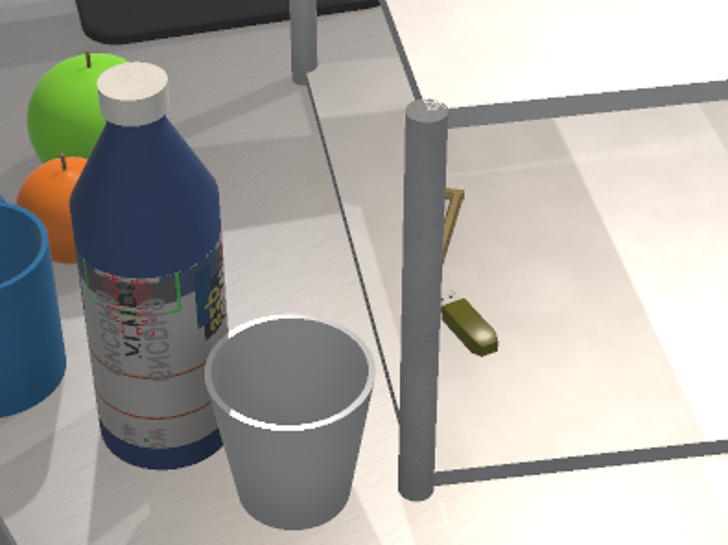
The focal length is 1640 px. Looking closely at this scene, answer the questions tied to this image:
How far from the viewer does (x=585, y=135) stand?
3.238 feet

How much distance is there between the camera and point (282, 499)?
2.425 ft

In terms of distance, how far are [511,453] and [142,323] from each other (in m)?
0.19

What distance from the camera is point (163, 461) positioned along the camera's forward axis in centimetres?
78.1

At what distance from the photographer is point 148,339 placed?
0.73m

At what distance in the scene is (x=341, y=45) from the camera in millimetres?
1087

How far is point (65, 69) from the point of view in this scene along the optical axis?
0.93m

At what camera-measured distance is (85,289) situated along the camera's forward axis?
2.405 ft

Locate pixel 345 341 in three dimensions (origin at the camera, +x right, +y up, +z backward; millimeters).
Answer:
(-8, -32, -751)

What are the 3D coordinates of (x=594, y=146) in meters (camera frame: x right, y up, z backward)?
(0.135, 0.074, -0.978)

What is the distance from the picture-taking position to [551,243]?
2.974 ft

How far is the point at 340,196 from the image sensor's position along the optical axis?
94.1cm

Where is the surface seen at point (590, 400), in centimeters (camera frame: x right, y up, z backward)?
(11.0, -6.2, -81.1)
